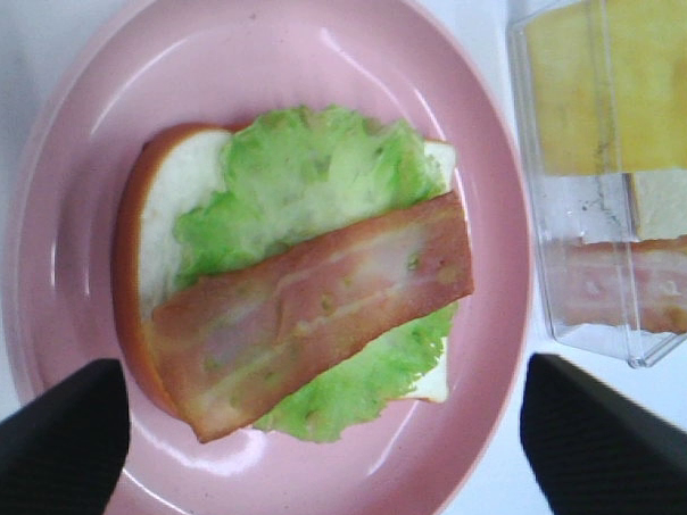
| tip-to-plate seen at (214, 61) offset | left: 1.4 in, then up: 2.5 in, then forward: 3.8 in |
| the bacon seen at (239, 340) lateral side relative to the gripper | left |
| the sandwich seen at (292, 275) lateral offset from the fingertips | left: 0.4 in |
| the bacon seen at (239, 340) forward offset from the fingertips along the gripper's pointing direction | 1.8 in |
